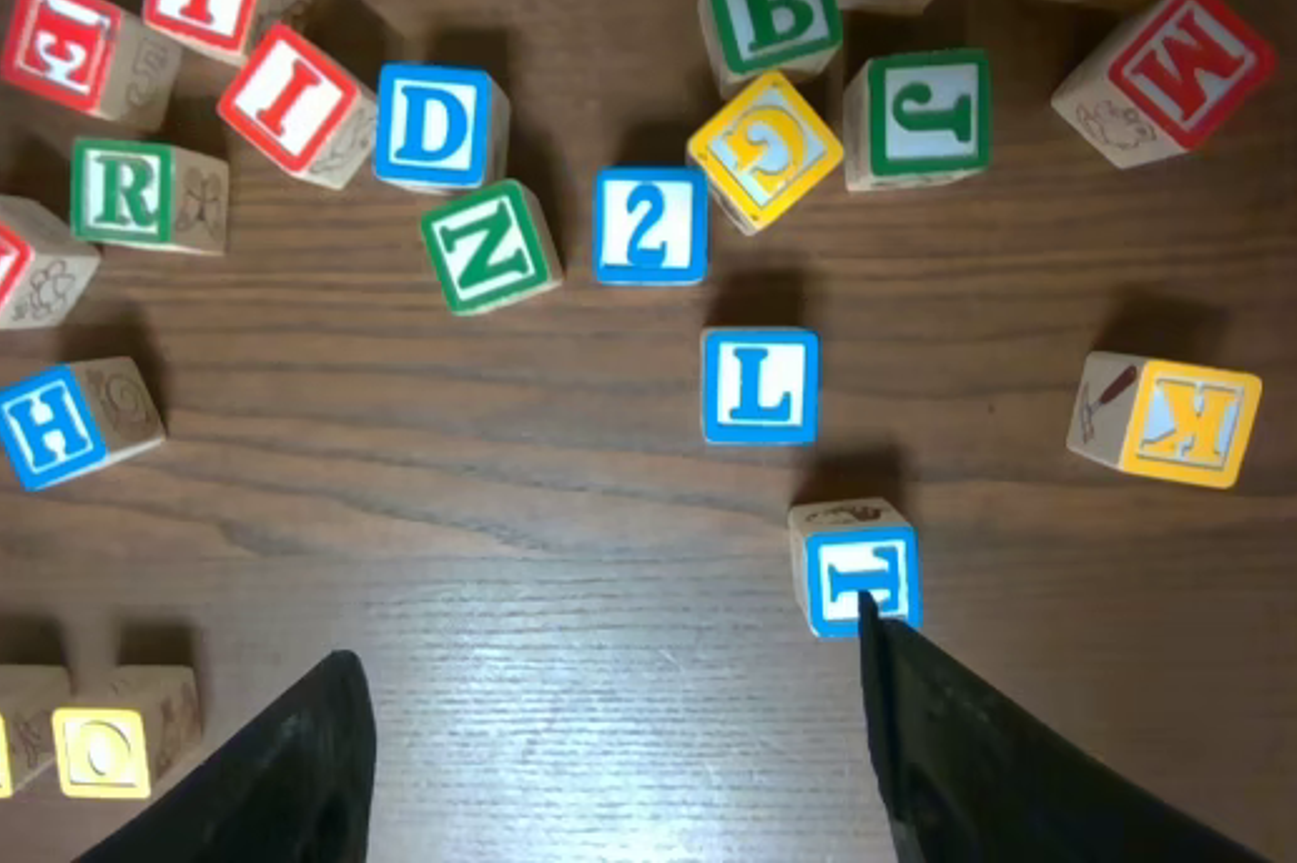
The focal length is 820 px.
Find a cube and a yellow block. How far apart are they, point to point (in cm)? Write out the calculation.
Cube: pixel (648, 252), depth ~ 21.6 cm
Yellow block: pixel (766, 149), depth ~ 20.9 cm
Offset in the image plane ~ 3.9 cm
Depth offset = 21.6 - 20.9 = 0.7 cm
Straight-line distance = sqrt(offset in the image plane**2 + depth offset**2) = sqrt(3.9**2 + 0.7**2) = 4.0 cm
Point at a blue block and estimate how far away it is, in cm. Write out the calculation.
Position in the image: (761, 362)
Edges: (703, 386), (819, 386)
Apparent size = 819 - 703 = 116 px
Actual size ~ 3.1 cm
Depth = focal length * actual size / apparent size = 820 * 3.1 / 116 = 21.9 cm
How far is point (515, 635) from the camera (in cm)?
26.6
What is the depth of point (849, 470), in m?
0.249
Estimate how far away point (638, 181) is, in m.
0.214
